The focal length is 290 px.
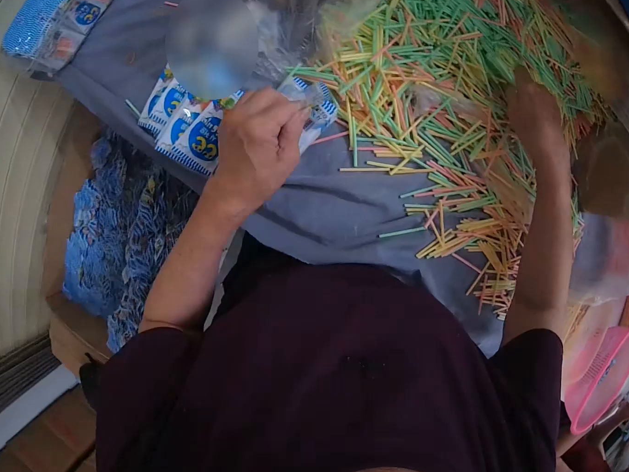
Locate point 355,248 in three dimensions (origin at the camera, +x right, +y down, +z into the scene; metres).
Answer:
(0.049, 0.015, 0.342)

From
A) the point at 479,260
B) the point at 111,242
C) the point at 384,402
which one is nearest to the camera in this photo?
the point at 384,402

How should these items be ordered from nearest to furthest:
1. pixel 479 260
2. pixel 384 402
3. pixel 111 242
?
1. pixel 384 402
2. pixel 479 260
3. pixel 111 242

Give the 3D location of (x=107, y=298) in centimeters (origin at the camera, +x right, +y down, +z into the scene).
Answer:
(-57.6, 18.0, 63.1)

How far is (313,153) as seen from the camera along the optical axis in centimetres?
33.7

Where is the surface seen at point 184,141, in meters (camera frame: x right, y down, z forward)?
(-0.149, -0.109, 0.292)

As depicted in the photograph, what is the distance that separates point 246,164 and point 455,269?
0.307 meters

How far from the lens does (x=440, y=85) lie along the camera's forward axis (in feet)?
0.975

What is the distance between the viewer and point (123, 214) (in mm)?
609

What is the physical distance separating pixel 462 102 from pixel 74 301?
104.4 centimetres

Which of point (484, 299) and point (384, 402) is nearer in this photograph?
point (384, 402)

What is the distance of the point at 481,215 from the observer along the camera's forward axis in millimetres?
344

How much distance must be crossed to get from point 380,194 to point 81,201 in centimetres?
73.6

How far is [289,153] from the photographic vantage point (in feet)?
0.855

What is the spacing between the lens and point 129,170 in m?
0.589

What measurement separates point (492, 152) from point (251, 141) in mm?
318

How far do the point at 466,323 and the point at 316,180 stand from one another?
30.1 cm

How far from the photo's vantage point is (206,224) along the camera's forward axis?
0.884ft

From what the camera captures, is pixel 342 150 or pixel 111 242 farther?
pixel 111 242

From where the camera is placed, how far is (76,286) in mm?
617

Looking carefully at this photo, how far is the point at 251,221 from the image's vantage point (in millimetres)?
345

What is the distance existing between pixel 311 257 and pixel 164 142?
22.7 cm
